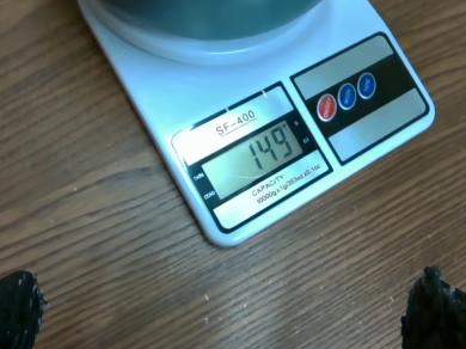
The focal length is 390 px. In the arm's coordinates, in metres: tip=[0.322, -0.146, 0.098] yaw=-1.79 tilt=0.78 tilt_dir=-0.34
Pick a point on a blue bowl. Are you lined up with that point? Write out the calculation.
Blue bowl: pixel (175, 5)
Going straight down, the gripper lands at: (205, 289)
Offset right in the picture ≈ -0.018 m
Offset up in the picture ≈ 0.099 m
Picture right, in the arm's axes = (cos(yaw), sin(yaw)) = (cos(-1.79), sin(-1.79)) = (-0.217, -0.976)
Picture up, in the arm's axes = (-sin(yaw), cos(yaw)) = (0.976, -0.217)
Move = offset right × picture right + offset up × picture up = -0.018 × (-0.217, -0.976) + 0.099 × (0.976, -0.217) = (0.101, -0.004) m
Goal = tip + move = (0.322, -0.146) + (0.101, -0.004) = (0.423, -0.150) m
Length of the move = √(0.101² + (-0.004)²) = 0.101 m
Lined up (within 0.02 m)? 0.101 ≥ 0.02, so no
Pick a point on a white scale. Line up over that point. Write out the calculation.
White scale: pixel (273, 109)
Going straight down, the gripper lands at: (205, 289)
Offset right in the picture ≈ 0.032 m
Offset up in the picture ≈ 0.091 m
Picture right, in the arm's axes = (cos(yaw), sin(yaw)) = (cos(-1.79), sin(-1.79)) = (-0.217, -0.976)
Picture up, in the arm's axes = (-sin(yaw), cos(yaw)) = (0.976, -0.217)
Move = offset right × picture right + offset up × picture up = 0.032 × (-0.217, -0.976) + 0.091 × (0.976, -0.217) = (0.082, -0.051) m
Goal = tip + move = (0.322, -0.146) + (0.082, -0.051) = (0.404, -0.197) m
Length of the move = √(0.082² + (-0.051)²) = 0.097 m
Lined up to begin with (within 0.02 m)? 0.097 ≥ 0.02, so no
